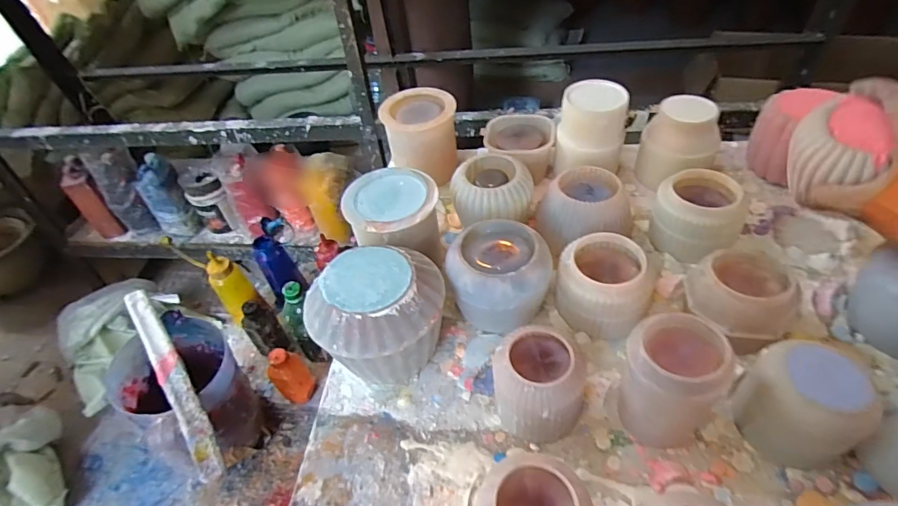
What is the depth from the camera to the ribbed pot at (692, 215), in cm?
52.7
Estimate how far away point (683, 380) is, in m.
0.34
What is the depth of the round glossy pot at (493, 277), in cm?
48.2
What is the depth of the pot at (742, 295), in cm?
44.3
